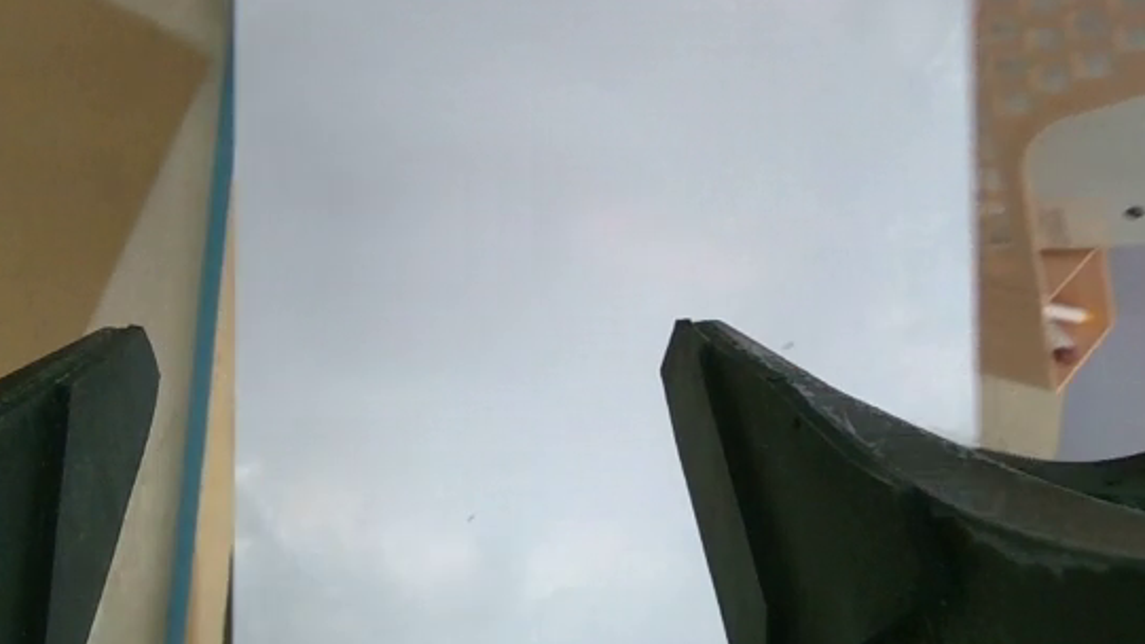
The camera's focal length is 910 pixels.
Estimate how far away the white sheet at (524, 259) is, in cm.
37.2
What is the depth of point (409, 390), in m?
0.357
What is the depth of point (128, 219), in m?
0.323
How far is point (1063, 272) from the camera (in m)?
0.551
